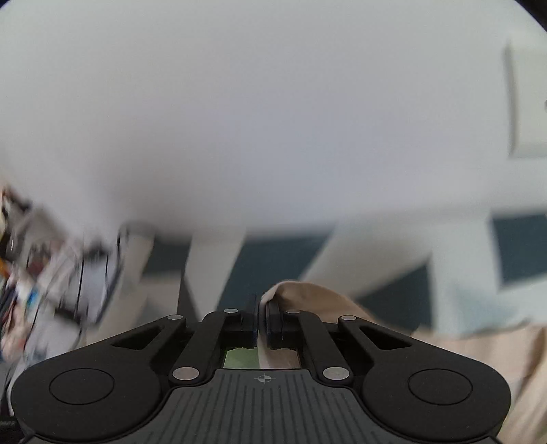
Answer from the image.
which nearer the spot at pixel (245, 21) vs the spot at pixel (221, 286): spot at pixel (245, 21)
larger camera distance the spot at pixel (337, 26) or the spot at pixel (386, 398): spot at pixel (337, 26)
nearest to cam (the spot at pixel (197, 280)|the spot at pixel (378, 260)): spot at pixel (378, 260)
